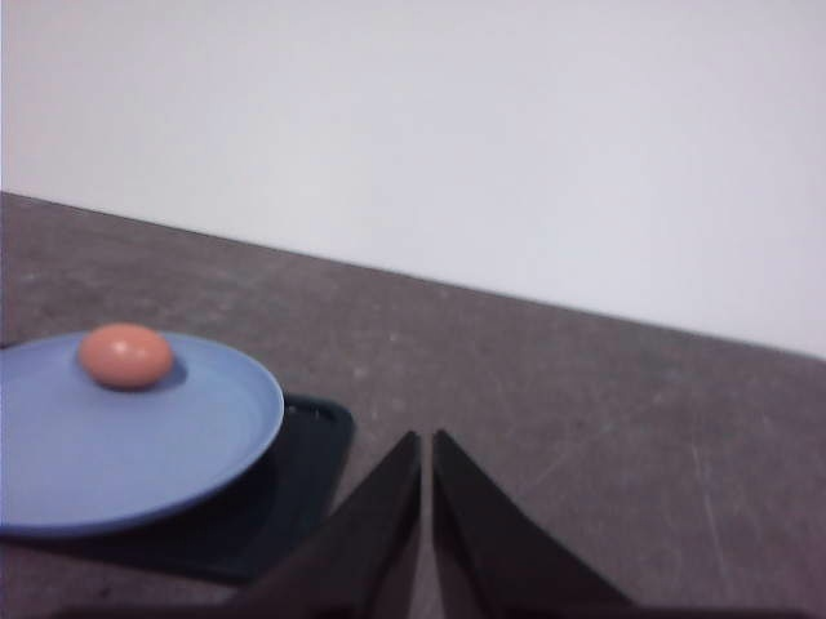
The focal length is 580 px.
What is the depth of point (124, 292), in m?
0.562
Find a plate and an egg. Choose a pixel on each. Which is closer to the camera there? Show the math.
Plate: at (98, 458), depth ≈ 33.8 cm
Egg: at (124, 355), depth ≈ 38.2 cm
Depths: 33.8 < 38.2
Closer: plate
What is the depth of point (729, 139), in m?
0.669
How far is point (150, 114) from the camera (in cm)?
72.5
